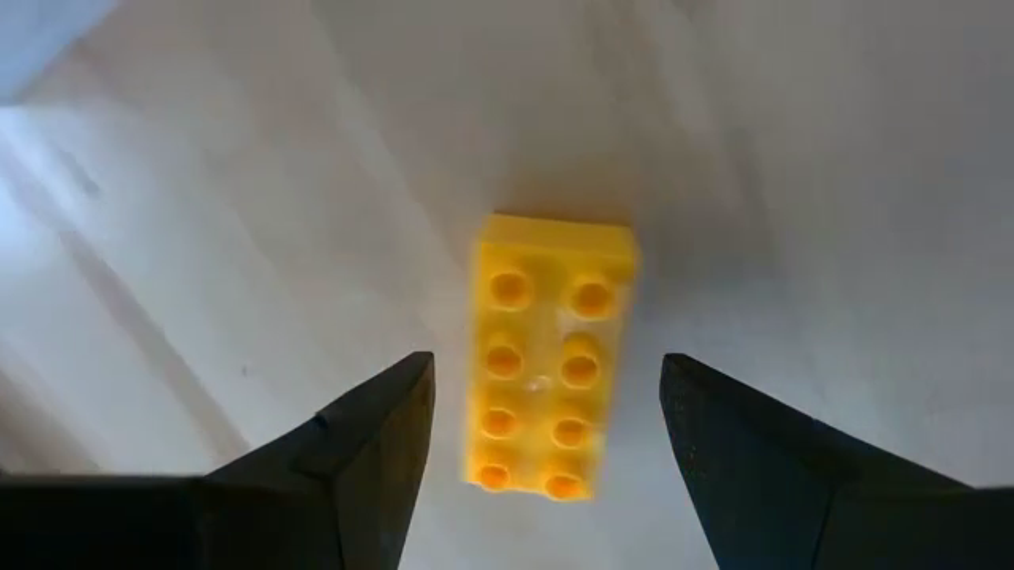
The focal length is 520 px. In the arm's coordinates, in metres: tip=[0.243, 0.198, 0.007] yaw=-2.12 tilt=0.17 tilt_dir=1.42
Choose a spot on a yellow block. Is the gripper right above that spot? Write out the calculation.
Yellow block: at (555, 268)
Going straight down, the gripper lands at: (558, 379)
Error right in the picture ≈ -0.001 m
Error up in the picture ≈ 0.025 m
Picture right, in the arm's axes = (cos(yaw), sin(yaw)) = (cos(-2.12), sin(-2.12)) = (-0.522, -0.853)
Picture up, in the arm's axes = (-sin(yaw), cos(yaw)) = (0.853, -0.522)
Move = error right × picture right + error up × picture up = -0.001 × (-0.522, -0.853) + 0.025 × (0.853, -0.522) = (0.022, -0.012) m
Goal = tip + move = (0.243, 0.198) + (0.022, -0.012) = (0.265, 0.186) m
Length of the move = √(0.022² + (-0.012)²) = 0.025 m
Lined up (within 0.02 m)? 0.025 ≥ 0.02, so no
